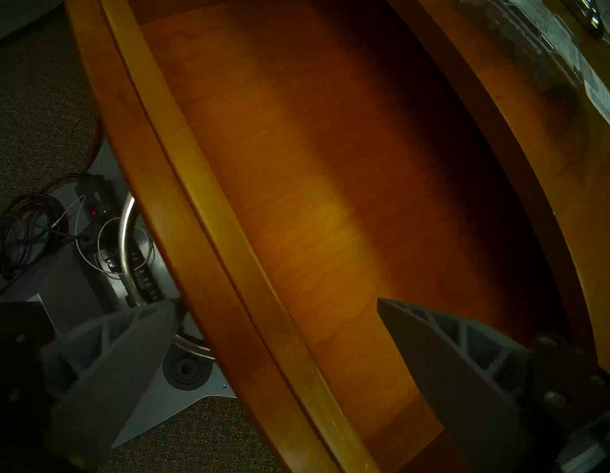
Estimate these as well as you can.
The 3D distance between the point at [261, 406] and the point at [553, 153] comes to 20.8 cm.
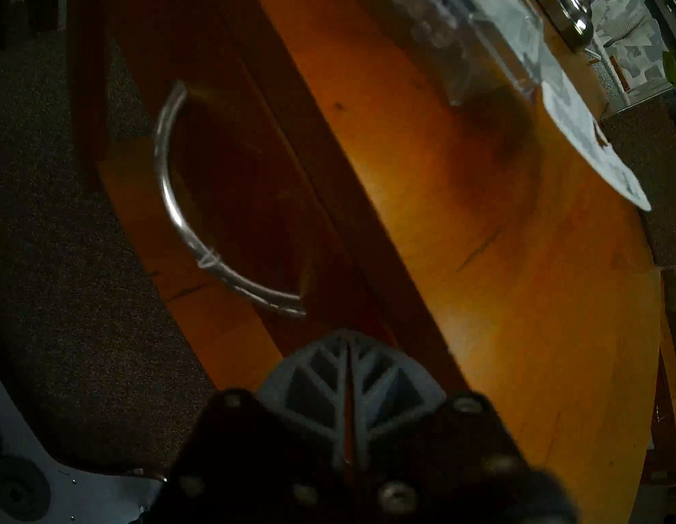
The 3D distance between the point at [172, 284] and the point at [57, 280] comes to 21.1 cm.
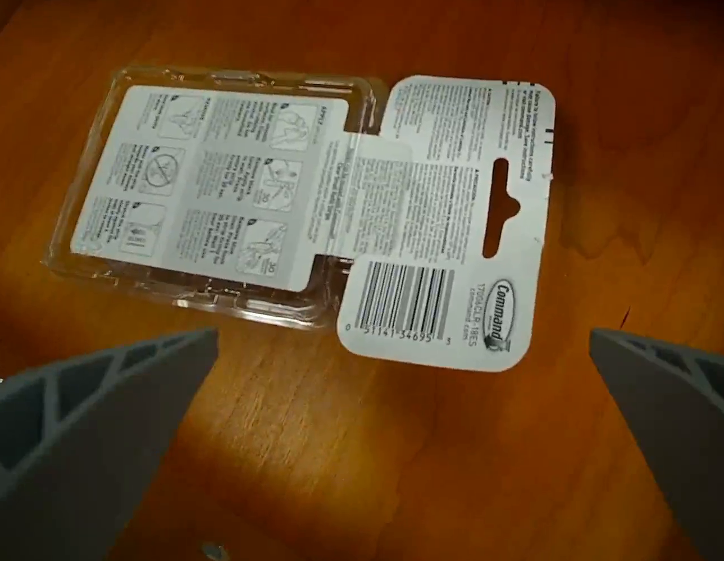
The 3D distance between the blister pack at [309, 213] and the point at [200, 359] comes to 8.0 cm.
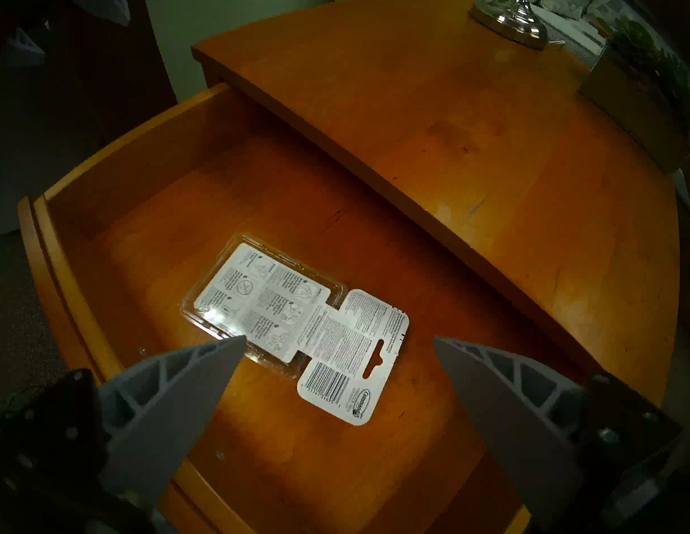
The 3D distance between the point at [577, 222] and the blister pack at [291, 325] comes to 24.6 cm.
